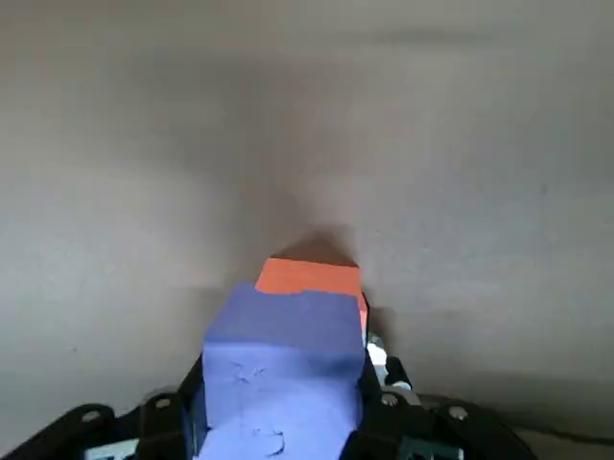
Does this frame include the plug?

Nope.

Give a pixel on a purple block, and its distance along the optical axis in mm. Write "None" for anything that's not in the picture.

(283, 368), 123 mm

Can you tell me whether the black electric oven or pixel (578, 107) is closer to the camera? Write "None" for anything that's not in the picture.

None

depth of pixel (321, 394)
(Unit: mm)

123 mm.

